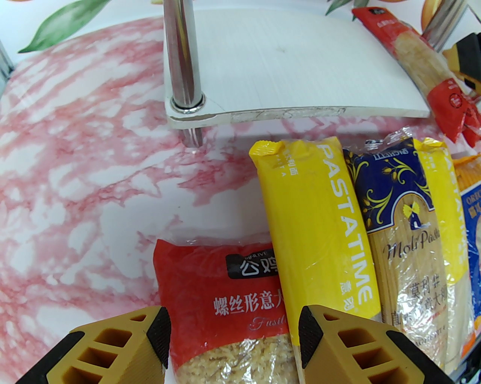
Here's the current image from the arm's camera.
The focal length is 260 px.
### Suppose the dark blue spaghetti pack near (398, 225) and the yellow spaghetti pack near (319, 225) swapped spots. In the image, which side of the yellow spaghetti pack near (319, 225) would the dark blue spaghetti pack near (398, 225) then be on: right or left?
left

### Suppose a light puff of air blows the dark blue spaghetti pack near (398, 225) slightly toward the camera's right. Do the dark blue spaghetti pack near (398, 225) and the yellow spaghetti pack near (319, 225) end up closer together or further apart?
further apart

